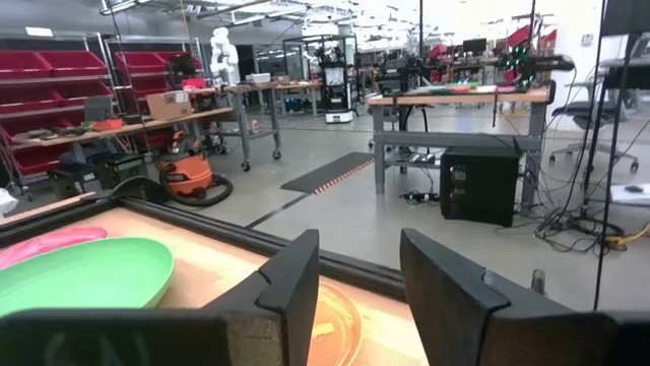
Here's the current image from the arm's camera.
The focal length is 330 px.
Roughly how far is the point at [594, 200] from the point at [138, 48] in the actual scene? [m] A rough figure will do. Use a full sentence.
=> The direct distance between the point at [594, 200] and the point at [138, 48] works out to 5.0 m.
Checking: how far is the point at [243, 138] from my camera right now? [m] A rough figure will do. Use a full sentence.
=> The distance from the camera to the point at [243, 138] is 3.6 m.
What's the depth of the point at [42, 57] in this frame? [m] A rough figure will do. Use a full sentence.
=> From the viewpoint of this photo, the point at [42, 57] is 3.0 m away.
